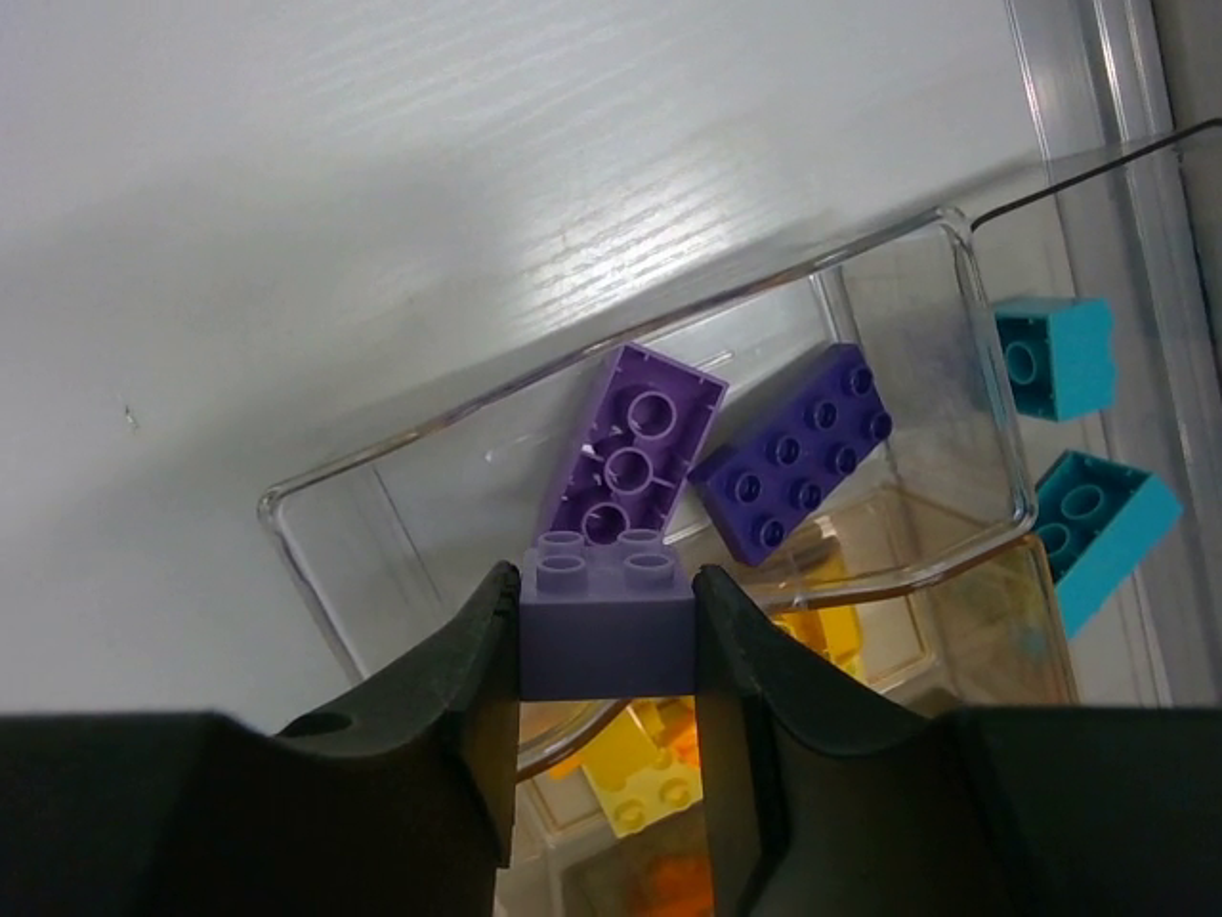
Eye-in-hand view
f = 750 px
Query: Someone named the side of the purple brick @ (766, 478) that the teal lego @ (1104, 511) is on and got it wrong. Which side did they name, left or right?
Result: left
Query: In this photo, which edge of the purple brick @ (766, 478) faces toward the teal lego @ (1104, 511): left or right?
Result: right
